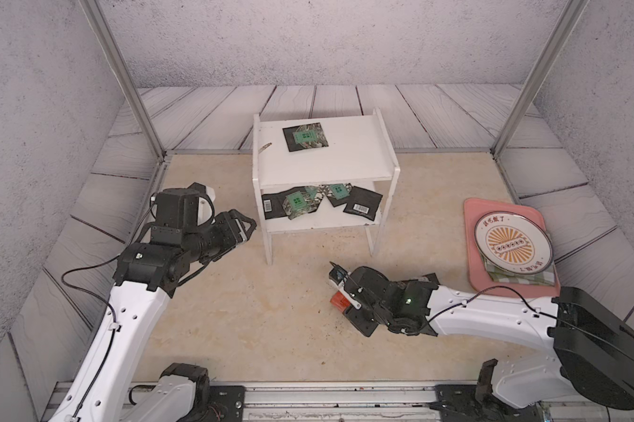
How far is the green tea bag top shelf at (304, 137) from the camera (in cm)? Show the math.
True span: about 8.9 cm
Endpoints: (285, 140), (324, 134)
Span in pixels = sqrt((324 - 285)^2 + (140 - 134)^2) = 39 px
Focal length: about 360 px
Depth = focal length * true span / span in pixels = 360 * 8.9 / 39 = 82.2 cm
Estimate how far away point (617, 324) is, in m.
0.457
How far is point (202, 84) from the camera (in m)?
1.079
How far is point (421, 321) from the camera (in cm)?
57.5
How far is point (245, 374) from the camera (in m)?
0.793
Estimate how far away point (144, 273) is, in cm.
48.2
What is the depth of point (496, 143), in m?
1.246
